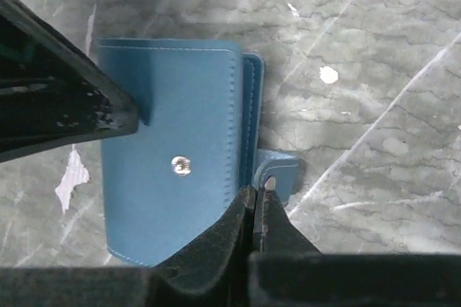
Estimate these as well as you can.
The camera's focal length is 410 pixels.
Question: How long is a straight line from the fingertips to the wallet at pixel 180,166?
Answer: 44 millimeters

